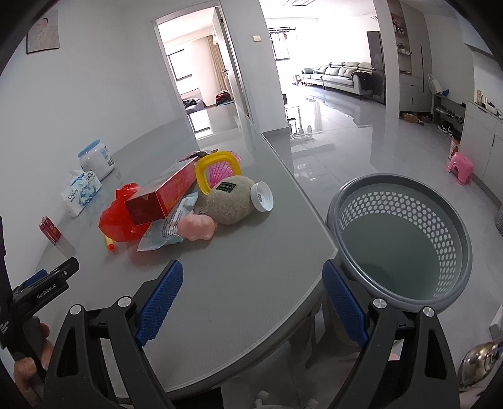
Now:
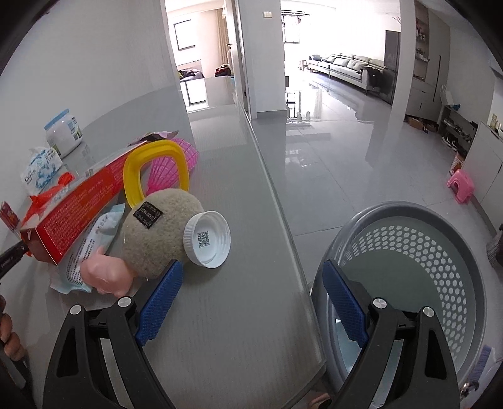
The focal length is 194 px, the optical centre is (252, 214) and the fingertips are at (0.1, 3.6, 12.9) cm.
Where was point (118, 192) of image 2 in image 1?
[190, 185]
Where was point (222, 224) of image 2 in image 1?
[268, 190]
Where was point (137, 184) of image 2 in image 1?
[204, 180]
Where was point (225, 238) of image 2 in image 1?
[269, 198]
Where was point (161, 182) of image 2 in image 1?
[220, 178]
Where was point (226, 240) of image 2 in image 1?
[270, 199]
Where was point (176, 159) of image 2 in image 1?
[229, 162]
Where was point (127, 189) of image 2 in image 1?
[199, 182]
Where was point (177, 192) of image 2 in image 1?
[238, 176]
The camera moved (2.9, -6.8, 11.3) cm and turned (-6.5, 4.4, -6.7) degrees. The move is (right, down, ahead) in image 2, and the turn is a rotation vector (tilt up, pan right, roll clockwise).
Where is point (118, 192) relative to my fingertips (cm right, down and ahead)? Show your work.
Match in image 1: (190, 185)
Lens distortion: too large to triangulate
Depth: about 17.0 cm
Right of the camera: about -14.3 cm
Down from the camera: about -2.4 cm
Offset = (right, down, depth) - fingertips = (-14.3, -2.4, 17.0) - (0.1, 3.6, 12.9) = (-14.4, -6.0, 4.1) cm
Between the fingers? no
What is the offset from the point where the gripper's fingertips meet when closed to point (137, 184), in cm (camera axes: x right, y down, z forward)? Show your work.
Match in image 1: (204, 180)
Lens distortion: too large to triangulate
Depth: about 16.9 cm
Right of the camera: about -11.6 cm
Down from the camera: about -3.1 cm
Offset = (right, down, depth) - fingertips = (-11.6, -3.1, 16.9) - (0.1, 3.6, 12.9) = (-11.7, -6.7, 4.0) cm
Between the fingers? no
